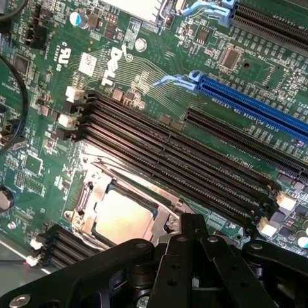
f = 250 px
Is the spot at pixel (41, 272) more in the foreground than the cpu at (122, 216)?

no

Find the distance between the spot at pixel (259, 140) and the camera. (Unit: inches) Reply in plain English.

6.0 inches.

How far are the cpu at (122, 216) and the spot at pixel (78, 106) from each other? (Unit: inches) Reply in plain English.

roughly 3.4 inches

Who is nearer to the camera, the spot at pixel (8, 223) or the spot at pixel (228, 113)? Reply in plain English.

Should be the spot at pixel (228, 113).

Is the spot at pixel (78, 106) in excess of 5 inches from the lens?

yes

